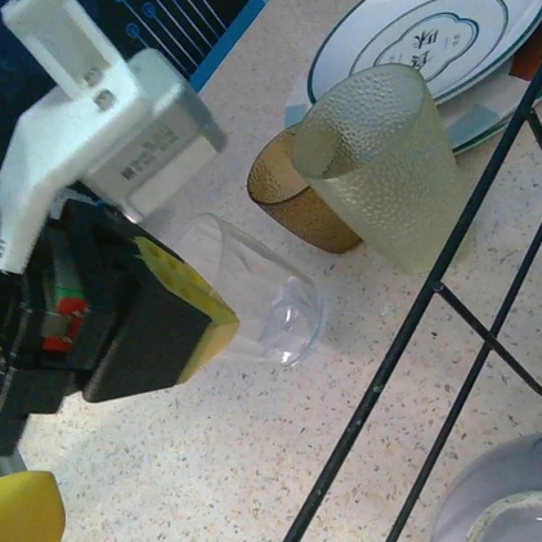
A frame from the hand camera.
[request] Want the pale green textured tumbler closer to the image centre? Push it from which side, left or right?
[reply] Right
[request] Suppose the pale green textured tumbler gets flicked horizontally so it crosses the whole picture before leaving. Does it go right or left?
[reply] Left
